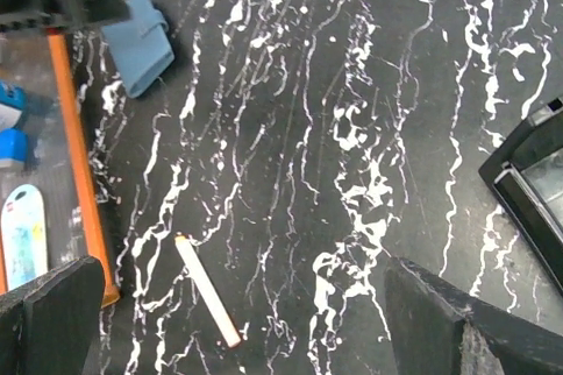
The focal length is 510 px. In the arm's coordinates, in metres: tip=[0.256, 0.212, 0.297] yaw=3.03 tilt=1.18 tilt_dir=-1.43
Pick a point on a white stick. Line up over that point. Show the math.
White stick: pixel (198, 275)
Where the gripper would land: (441, 302)
Offset right in the picture ≈ -0.223 m
Offset up in the picture ≈ 0.034 m
Picture right, in the arm's axes = (cos(yaw), sin(yaw)) = (cos(3.03), sin(3.03)) = (-0.994, 0.111)
Picture up, in the arm's axes = (-sin(yaw), cos(yaw)) = (-0.111, -0.994)
Move = offset right · picture right + offset up · picture up = -0.223 · (-0.994, 0.111) + 0.034 · (-0.111, -0.994) = (0.218, -0.059) m
Target = tip + move = (0.256, 0.212) + (0.218, -0.059) = (0.474, 0.153) m
Distance to move = √(0.218² + (-0.059)²) = 0.226 m
Lined up to begin with (within 0.02 m)? 0.226 ≥ 0.02, so no
